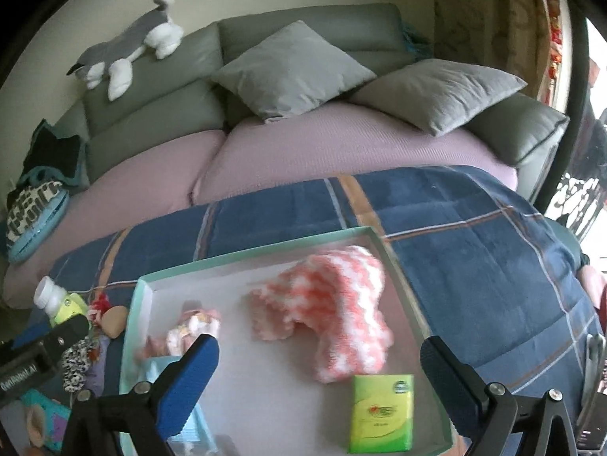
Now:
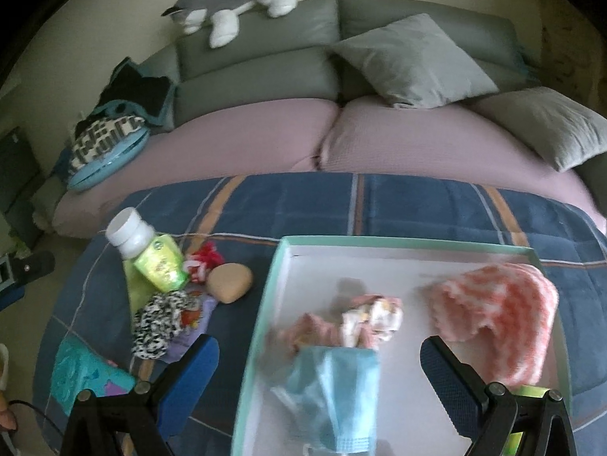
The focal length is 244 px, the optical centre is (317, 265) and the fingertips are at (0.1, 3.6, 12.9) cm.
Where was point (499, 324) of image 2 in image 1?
[313, 316]
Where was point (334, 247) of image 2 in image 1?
[179, 276]
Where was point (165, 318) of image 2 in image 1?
[77, 357]
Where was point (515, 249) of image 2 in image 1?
[347, 233]
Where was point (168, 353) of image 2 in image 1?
[85, 384]
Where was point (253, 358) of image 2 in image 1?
[124, 377]
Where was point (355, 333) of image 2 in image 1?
[179, 344]
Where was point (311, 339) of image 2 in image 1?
[152, 354]
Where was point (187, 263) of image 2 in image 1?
[88, 313]
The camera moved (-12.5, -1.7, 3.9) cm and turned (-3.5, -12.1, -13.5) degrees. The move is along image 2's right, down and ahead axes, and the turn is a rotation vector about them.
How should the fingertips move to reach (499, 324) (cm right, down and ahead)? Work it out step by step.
Same point in image 1: (313, 316)
Lens distortion: too large to triangulate
Depth by eye: about 15.8 cm
Right of the camera: about 15.3 cm
Down from the camera: about 5.0 cm
From the fingertips = (right, down, depth) - fingertips = (15.3, 5.0, 15.8) - (0.1, 3.6, 12.9) = (15.2, 1.4, 2.9) cm
Would the fingertips close on that exact spot? no
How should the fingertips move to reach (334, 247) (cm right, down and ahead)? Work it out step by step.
Same point in image 1: (179, 276)
Lens distortion: too large to triangulate
Depth by eye: about 24.4 cm
Right of the camera = (x - centre x) * depth / focal length = (334 - 317) * 24.4 / 244 = 1.7 cm
Down from the camera = (y - centre y) * depth / focal length = (247 - 265) * 24.4 / 244 = -1.8 cm
From the fingertips = (right, down, depth) - fingertips = (1.7, -1.8, 24.4) - (0.1, 3.6, 12.9) = (1.6, -5.4, 11.5) cm
Would the fingertips close on that exact spot? no
